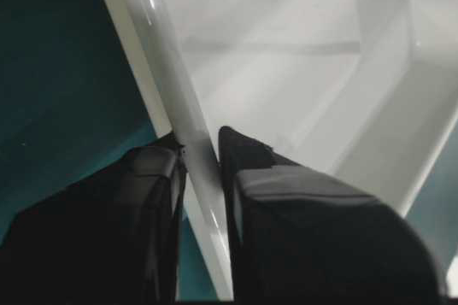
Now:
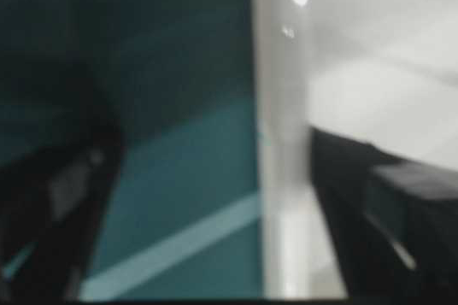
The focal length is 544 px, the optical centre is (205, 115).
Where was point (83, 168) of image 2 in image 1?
on the gripper
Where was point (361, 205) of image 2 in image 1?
on the gripper
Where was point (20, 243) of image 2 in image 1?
on the gripper
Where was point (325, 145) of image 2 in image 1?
on the gripper
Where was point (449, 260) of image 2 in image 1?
on the gripper
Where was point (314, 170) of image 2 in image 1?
on the gripper
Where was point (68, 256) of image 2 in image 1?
on the gripper
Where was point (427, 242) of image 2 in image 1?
on the gripper
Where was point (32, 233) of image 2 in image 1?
on the gripper
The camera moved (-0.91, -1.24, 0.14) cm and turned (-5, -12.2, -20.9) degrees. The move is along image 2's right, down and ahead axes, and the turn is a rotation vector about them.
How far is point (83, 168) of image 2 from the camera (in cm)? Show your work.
Match in image 1: it moves with the camera, so can't triangulate
Depth by eye ~ 14.3 cm
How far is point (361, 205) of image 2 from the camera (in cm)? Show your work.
Match in image 1: it moves with the camera, so can't triangulate
Depth by eye ~ 12.3 cm
